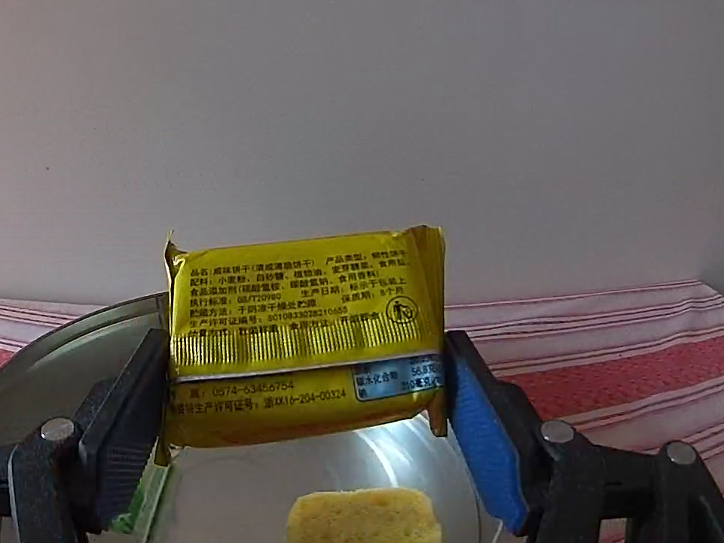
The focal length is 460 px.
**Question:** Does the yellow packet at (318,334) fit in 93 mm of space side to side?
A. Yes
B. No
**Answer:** A. Yes

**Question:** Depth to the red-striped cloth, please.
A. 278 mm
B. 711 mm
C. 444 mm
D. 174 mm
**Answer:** A. 278 mm

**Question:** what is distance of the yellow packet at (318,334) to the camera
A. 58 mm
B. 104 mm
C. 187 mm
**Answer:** B. 104 mm

